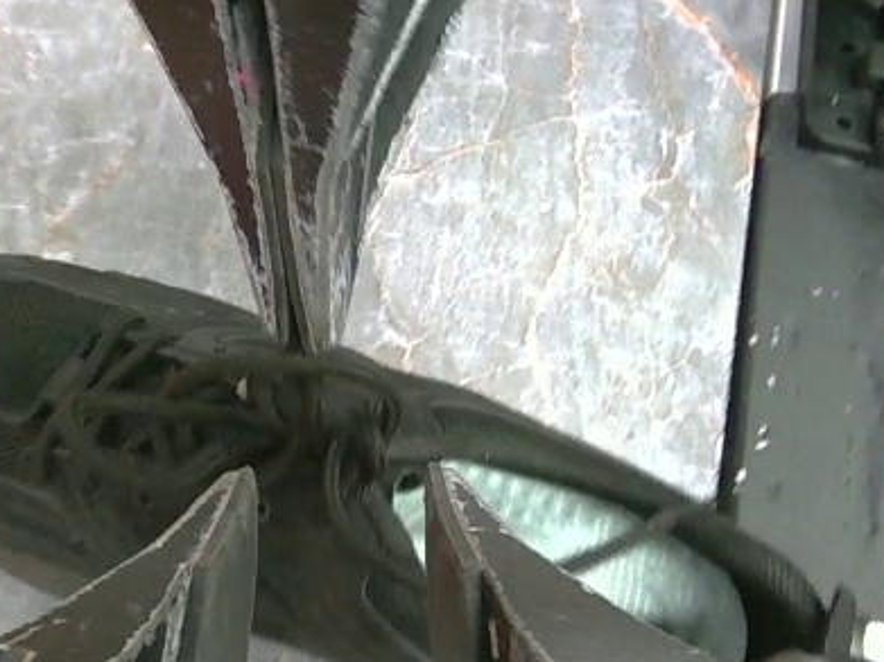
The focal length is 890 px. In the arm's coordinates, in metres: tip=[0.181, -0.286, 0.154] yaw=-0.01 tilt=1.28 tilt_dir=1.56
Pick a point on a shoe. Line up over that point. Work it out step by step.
Shoe: at (57, 405)
Where the gripper would land: (338, 543)
Offset right in the picture ≈ -0.070 m
Offset up in the picture ≈ 0.040 m
Picture right, in the arm's axes = (cos(yaw), sin(yaw)) = (cos(-0.01), sin(-0.01)) = (1.000, -0.010)
Picture up, in the arm's axes = (-sin(yaw), cos(yaw)) = (0.010, 1.000)
Move = offset right × picture right + offset up × picture up = -0.070 × (1.000, -0.010) + 0.040 × (0.010, 1.000) = (-0.070, 0.041) m
Target = tip + move = (0.181, -0.286) + (-0.070, 0.041) = (0.111, -0.245) m
Distance to move = √((-0.070)² + 0.041²) = 0.081 m
Lined up before moving (within 0.02 m)? 0.081 ≥ 0.02, so no
